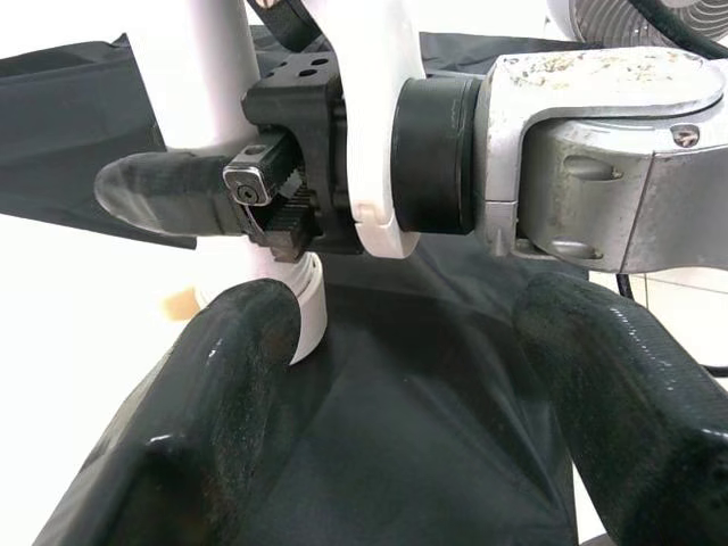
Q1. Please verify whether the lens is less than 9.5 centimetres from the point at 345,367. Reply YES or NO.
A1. NO.

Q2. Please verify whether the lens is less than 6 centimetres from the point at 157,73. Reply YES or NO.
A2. NO.

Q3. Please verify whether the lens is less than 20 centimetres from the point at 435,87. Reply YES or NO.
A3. YES.

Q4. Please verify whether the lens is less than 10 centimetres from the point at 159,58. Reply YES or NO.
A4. NO.

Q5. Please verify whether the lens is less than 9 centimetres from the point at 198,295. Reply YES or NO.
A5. NO.

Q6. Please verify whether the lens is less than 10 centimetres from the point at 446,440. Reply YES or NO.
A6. NO.

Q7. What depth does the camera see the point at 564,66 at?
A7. Around 11.0 centimetres.

